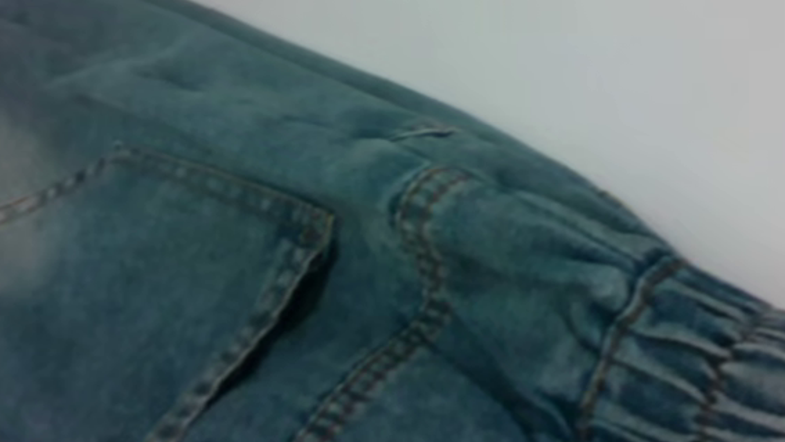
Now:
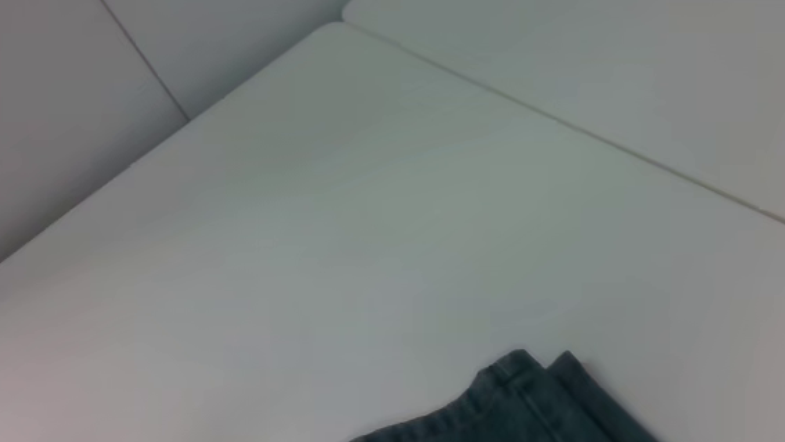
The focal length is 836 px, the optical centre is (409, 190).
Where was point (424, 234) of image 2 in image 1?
out of view
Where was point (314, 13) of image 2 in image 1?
out of view
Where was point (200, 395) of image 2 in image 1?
out of view
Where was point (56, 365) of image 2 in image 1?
out of view
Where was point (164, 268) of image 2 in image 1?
out of view
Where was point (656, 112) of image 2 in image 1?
out of view
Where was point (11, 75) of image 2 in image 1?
out of view
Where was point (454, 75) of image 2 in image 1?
out of view
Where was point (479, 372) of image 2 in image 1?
out of view
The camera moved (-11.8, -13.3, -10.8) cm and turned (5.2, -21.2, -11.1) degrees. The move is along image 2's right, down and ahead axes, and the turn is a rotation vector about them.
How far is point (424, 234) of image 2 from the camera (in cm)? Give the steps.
In image 1: out of view, so can't triangulate
Depth ≈ 63.3 cm
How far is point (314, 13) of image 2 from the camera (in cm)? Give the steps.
In image 1: out of view, so can't triangulate
Depth ≈ 93.9 cm
